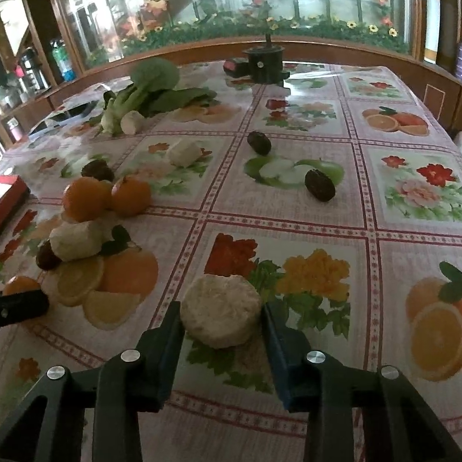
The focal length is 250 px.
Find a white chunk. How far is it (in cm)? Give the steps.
Pixel: (221, 309)
Edges: (180, 310), (259, 312)
Apparent size = √((259 - 180)² + (312 - 310)²) = 79 px
Real size ≈ 3.5 cm
Depth = focal length · real size / apparent size = 250 · 3.5 / 79 = 11.1 cm
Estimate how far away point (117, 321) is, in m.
0.144
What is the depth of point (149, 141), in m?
0.273
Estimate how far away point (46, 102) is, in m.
1.080
